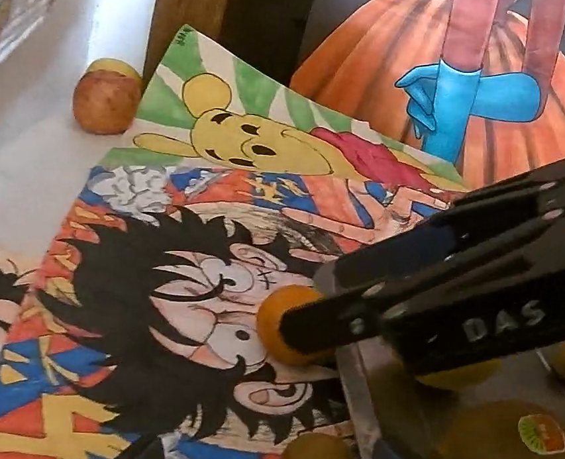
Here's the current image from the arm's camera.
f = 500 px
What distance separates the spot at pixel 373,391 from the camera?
The spot at pixel 373,391 sits about 21.4 cm away.
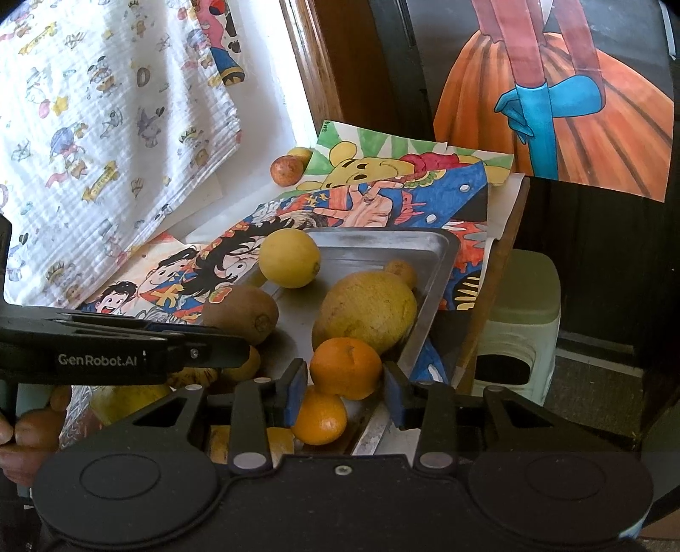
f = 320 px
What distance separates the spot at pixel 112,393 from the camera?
The spot at pixel 112,393 sits about 16.4 cm away.
